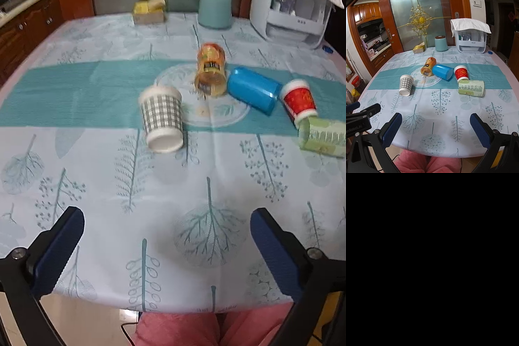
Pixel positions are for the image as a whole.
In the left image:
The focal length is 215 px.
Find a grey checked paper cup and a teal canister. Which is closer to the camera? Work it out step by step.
Grey checked paper cup: at (162, 118), depth ≈ 31.9 cm
Teal canister: at (215, 10), depth ≈ 59.9 cm
Comparison: 31.9 < 59.9
Closer to the camera: grey checked paper cup
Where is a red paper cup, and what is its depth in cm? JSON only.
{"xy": [299, 99], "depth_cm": 36.0}
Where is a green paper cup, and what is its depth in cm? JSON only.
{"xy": [327, 136], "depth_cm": 30.6}
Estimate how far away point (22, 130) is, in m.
0.387
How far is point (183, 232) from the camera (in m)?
0.276
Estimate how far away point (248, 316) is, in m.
0.280
